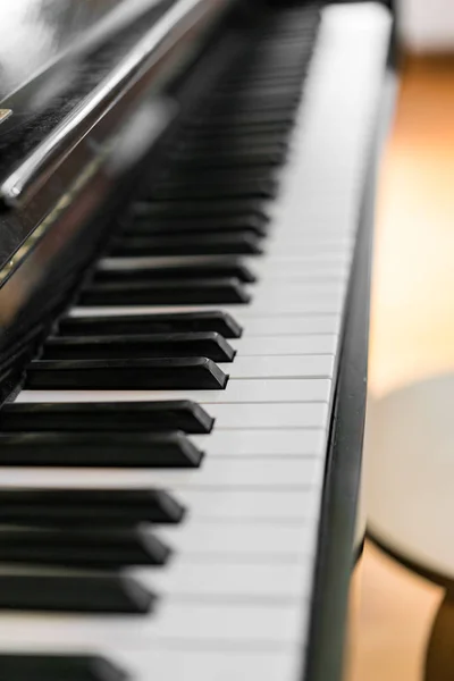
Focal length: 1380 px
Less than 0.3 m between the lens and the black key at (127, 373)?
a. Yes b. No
b. No
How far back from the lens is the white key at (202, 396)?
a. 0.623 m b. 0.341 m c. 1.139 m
a. 0.623 m
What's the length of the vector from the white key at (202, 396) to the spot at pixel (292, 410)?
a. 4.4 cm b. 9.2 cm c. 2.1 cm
a. 4.4 cm
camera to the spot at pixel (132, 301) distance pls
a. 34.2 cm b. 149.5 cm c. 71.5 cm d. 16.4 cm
c. 71.5 cm
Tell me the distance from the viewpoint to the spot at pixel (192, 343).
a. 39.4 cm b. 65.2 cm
b. 65.2 cm
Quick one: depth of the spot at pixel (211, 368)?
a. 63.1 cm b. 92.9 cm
a. 63.1 cm
